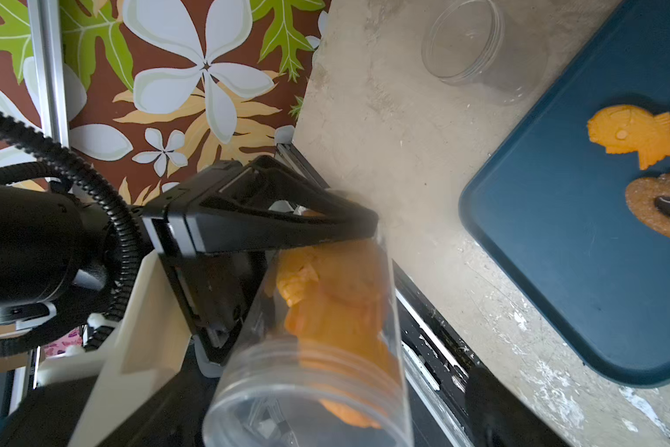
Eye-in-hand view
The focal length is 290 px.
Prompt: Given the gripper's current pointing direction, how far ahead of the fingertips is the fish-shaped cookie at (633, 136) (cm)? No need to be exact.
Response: 18 centimetres

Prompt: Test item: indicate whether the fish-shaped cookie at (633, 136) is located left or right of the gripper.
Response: right

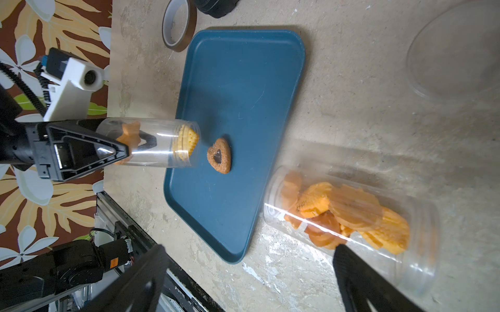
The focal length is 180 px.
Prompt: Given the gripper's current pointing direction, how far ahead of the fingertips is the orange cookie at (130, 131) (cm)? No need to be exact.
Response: 16 centimetres

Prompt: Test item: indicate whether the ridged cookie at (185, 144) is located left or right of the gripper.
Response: left

